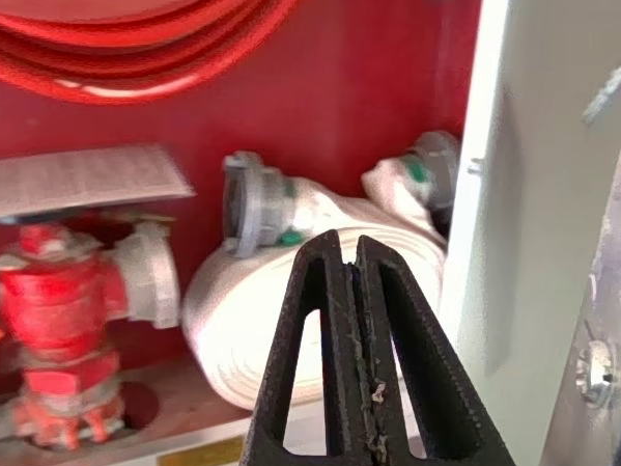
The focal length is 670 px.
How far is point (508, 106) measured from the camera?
24.90 inches

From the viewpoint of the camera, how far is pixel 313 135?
2.522 ft

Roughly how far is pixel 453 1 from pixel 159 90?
36.6 cm

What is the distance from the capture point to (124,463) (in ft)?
2.148

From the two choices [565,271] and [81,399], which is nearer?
[565,271]

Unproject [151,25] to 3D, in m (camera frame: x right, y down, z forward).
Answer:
(-0.119, -0.155, 0.508)

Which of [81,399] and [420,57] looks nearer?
[81,399]

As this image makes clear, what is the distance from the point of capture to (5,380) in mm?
739

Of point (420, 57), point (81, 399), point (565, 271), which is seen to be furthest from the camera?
point (420, 57)

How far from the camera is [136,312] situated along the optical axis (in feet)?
2.149

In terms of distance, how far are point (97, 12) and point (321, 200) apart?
299 millimetres

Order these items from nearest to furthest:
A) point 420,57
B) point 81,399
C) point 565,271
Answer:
1. point 565,271
2. point 81,399
3. point 420,57

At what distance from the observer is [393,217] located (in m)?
0.743

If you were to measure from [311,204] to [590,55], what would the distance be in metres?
0.292

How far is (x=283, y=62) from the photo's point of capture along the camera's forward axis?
72.0 cm

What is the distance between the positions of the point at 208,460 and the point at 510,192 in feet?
1.336

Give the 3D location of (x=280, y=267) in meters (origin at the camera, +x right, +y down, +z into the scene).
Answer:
(-0.031, 0.034, 0.686)

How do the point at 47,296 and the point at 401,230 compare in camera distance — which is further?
the point at 401,230

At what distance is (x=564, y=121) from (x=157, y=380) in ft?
1.699

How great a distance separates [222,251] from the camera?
742mm

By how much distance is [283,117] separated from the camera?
0.746 meters

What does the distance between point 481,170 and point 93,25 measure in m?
0.383

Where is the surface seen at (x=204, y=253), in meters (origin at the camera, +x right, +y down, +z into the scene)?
(-0.123, 0.023, 0.776)
